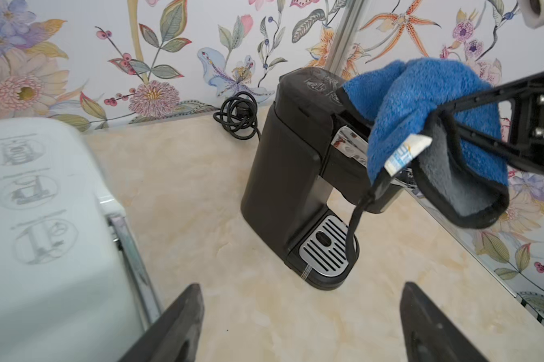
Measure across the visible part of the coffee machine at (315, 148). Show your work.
Actual size ≈ 26.3 cm
Endpoints: (289, 267), (332, 74)
Size in the image = √((332 - 289)² + (267 - 74)²) = 198 px
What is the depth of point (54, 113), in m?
0.44
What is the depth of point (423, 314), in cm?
8.0
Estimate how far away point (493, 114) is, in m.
0.20
